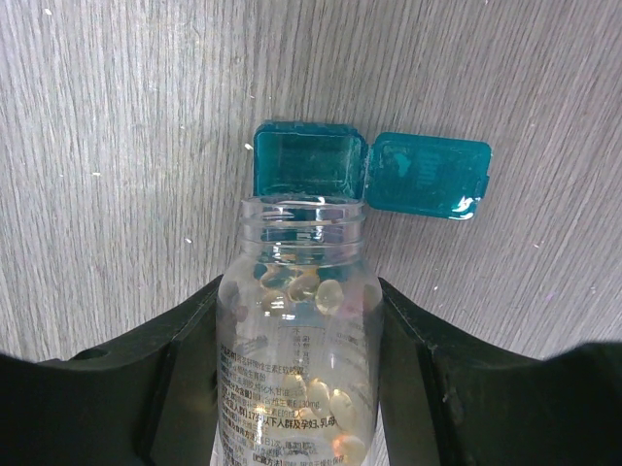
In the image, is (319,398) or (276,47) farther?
(276,47)

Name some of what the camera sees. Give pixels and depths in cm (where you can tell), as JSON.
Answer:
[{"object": "open box", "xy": [309, 165], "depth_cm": 13.3}, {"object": "clear pill bottle", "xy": [296, 340]}]

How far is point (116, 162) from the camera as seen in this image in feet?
0.488

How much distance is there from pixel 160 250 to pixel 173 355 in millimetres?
96

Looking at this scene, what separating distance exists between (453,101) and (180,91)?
104mm

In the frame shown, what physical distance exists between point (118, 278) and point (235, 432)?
4.10 inches

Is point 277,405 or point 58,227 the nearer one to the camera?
point 277,405

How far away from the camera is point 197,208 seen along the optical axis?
0.160 m

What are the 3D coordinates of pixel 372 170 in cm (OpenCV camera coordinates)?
(2.4, -2.4, 13.5)

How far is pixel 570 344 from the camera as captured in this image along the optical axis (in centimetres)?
21.4

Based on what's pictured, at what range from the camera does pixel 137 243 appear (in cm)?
16.5

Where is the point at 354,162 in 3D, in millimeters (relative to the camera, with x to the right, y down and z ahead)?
(17, -26, 134)

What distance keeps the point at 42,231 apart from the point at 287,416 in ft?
0.438

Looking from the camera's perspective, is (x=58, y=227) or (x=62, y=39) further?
(x=58, y=227)

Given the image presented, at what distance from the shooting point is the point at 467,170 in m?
0.128

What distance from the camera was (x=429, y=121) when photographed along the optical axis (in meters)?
0.151

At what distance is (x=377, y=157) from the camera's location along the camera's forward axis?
133mm

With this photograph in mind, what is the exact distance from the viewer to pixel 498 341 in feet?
0.683
